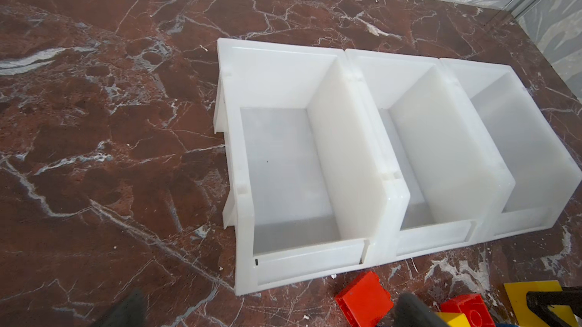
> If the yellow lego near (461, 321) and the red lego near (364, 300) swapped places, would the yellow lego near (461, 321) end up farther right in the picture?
no
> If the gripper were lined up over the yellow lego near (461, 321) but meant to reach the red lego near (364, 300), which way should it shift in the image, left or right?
left
